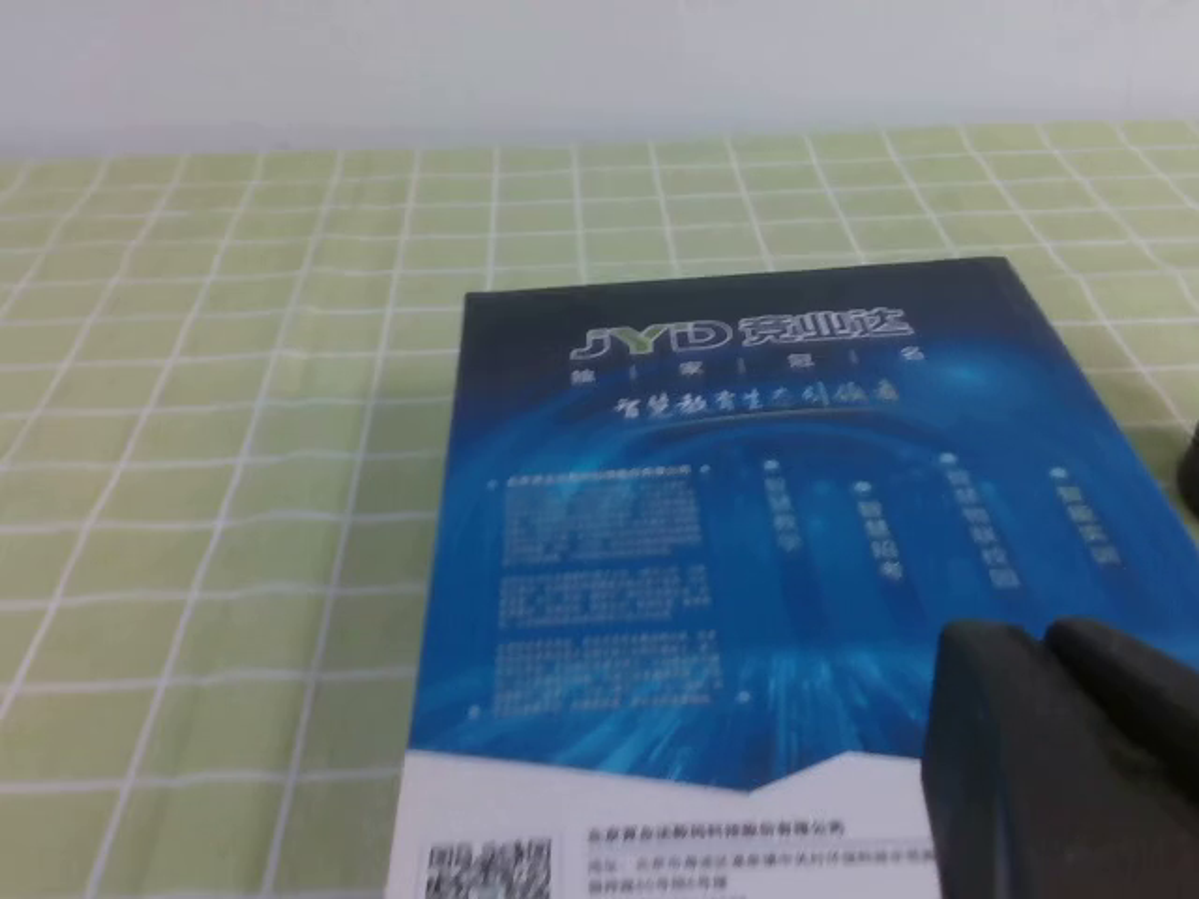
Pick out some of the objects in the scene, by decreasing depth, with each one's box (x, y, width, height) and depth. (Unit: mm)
- black object: [1177, 427, 22, 90]; 428 mm
- blue brochure: [390, 258, 809, 641]; 323 mm

